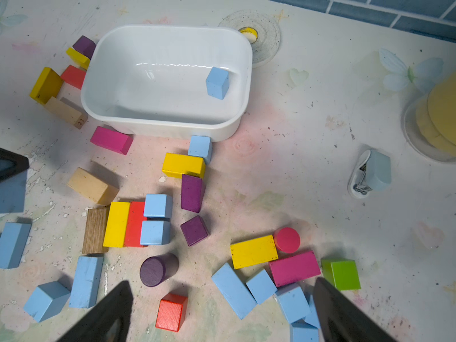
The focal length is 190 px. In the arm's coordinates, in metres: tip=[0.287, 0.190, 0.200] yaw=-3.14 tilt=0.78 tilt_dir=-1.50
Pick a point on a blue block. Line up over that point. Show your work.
Blue block: at (229, 284)
Where the gripper would land: (227, 260)
Error right in the image ~ 0.002 m
Error up in the image ~ -0.025 m
Image right, in the arm's axes = (cos(yaw), sin(yaw)) = (cos(-3.14), sin(-3.14)) = (-1.000, -0.002)
Image up, in the arm's axes = (-sin(yaw), cos(yaw)) = (0.002, -1.000)
Move = error right * image right + error up * image up = 0.002 * (-1.000, -0.002) + (-0.025) * (0.002, -1.000) = (-0.002, 0.025) m
New position = tip + move = (0.287, 0.190) + (-0.002, 0.025) = (0.285, 0.215) m
Distance to move = sqrt((-0.002)**2 + 0.025**2) = 0.025 m
Lined up to begin with (within 0.02 m)? 0.025 >= 0.02, so no
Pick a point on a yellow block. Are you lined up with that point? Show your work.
Yellow block: at (252, 252)
Where the gripper would land: (227, 260)
Error right in the image ~ 0.033 m
Error up in the image ~ 0.011 m
Image right, in the arm's axes = (cos(yaw), sin(yaw)) = (cos(-3.14), sin(-3.14)) = (-1.000, -0.002)
Image up, in the arm's axes = (-sin(yaw), cos(yaw)) = (0.002, -1.000)
Move = error right * image right + error up * image up = 0.033 * (-1.000, -0.002) + 0.011 * (0.002, -1.000) = (-0.033, -0.011) m
New position = tip + move = (0.287, 0.190) + (-0.033, -0.011) = (0.254, 0.179) m
Distance to move = sqrt((-0.033)**2 + (-0.011)**2) = 0.035 m
Lined up (within 0.02 m)? 0.035 >= 0.02, so no
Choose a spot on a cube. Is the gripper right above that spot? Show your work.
Cube: at (218, 77)
Where the gripper would land: (227, 260)
Error right in the image ~ -0.014 m
Error up in the image ~ 0.261 m
Image right, in the arm's axes = (cos(yaw), sin(yaw)) = (cos(-3.14), sin(-3.14)) = (-1.000, -0.002)
Image up, in the arm's axes = (-sin(yaw), cos(yaw)) = (0.002, -1.000)
Move = error right * image right + error up * image up = -0.014 * (-1.000, -0.002) + 0.261 * (0.002, -1.000) = (0.015, -0.261) m
New position = tip + move = (0.287, 0.190) + (0.015, -0.261) = (0.302, -0.071) m
Distance to move = sqrt(0.015**2 + (-0.261)**2) = 0.261 m
Lined up (within 0.02 m)? 0.261 >= 0.02, so no
